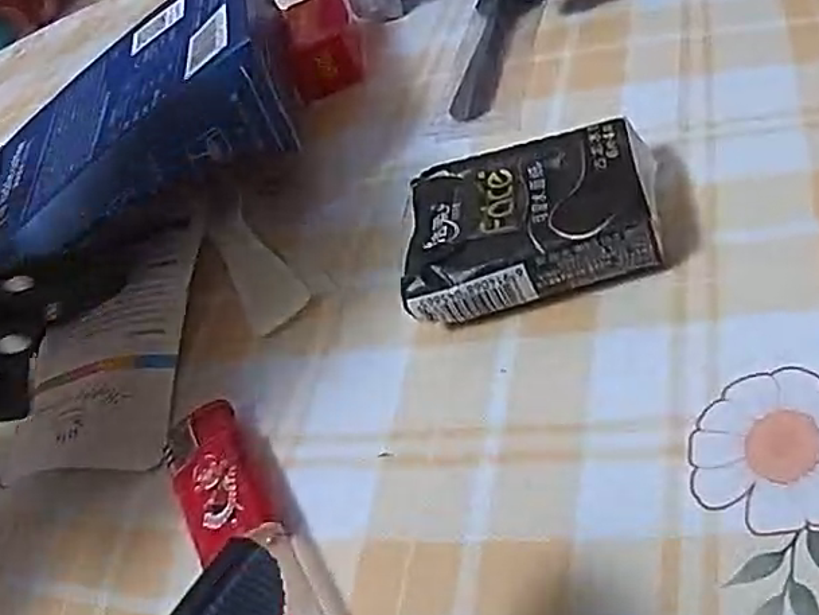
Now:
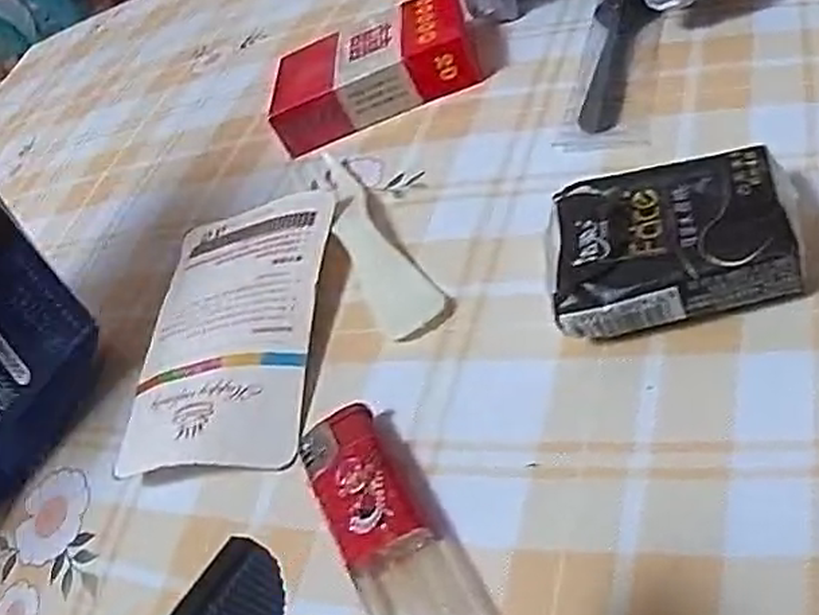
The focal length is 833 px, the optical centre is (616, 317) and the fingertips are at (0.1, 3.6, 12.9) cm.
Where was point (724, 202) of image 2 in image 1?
[579, 176]
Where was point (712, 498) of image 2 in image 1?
[563, 481]
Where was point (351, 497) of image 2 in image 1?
[206, 493]
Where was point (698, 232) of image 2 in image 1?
[550, 207]
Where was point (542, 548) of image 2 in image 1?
[391, 539]
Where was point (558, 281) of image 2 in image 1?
[406, 265]
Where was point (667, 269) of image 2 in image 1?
[516, 247]
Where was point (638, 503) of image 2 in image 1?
[486, 490]
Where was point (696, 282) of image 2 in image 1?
[545, 258]
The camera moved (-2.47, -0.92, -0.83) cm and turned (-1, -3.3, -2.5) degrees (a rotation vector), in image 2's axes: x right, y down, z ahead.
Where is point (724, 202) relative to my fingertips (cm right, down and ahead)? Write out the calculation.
In image 1: (579, 176)
Lens distortion: small
With the camera's turn undone = (579, 176) rotated by (1, 3.3, 2.5) degrees = (633, 161)
Shift in x = 633 − 724 = -91 px
Pixels from centre = 633 − 616 = 17 px
Depth = (focal length × move right − pixels from centre × move ahead) ÷ shift = (833 × (-2.47) − 17 × (-0.83)) ÷ (-91) = (-2057.51 − (-14.11)) ÷ (-91) = -2043.4 ÷ (-91) = 22.5 cm
Right of the camera = (x − centre x) × depth ÷ focal length = (724 − 616) × 22.5 ÷ 833 = 2.9 cm
Down from the camera = (y − centre y) × depth ÷ focal length = (202 − 317) × 22.5 ÷ 833 = -3.1 cm
From the fingertips = (right, down, depth) − fingertips = (2.9, -3.1, 22.5) − (0.1, 3.6, 12.9) = (2.8, -6.7, 9.6) cm
If I closed now, would that point be between the fingertips? no
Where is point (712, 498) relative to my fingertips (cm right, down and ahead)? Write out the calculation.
In image 1: (563, 481)
Lens distortion: small
With the camera's turn undone = (563, 481) rotated by (1, 3.3, 2.5) degrees = (604, 464)
Shift in x = 604 − 712 = -108 px
Pixels from centre = 604 − 616 = -12 px
Depth = (focal length × move right − pixels from centre × move ahead) ÷ shift = (833 × (-2.47) − (-12) × (-0.83)) ÷ (-108) = (-2057.51 − 9.96) ÷ (-108) = -2067.47 ÷ (-108) = 19.1 cm
Right of the camera ≈ 2.3 cm
Down from the camera ≈ 4.3 cm
From the fingertips = (right, down, depth) − fingertips = (2.3, 4.3, 19.1) − (0.1, 3.6, 12.9) = (2.2, 0.7, 6.2) cm
If I closed now, would that point be between the fingertips? no
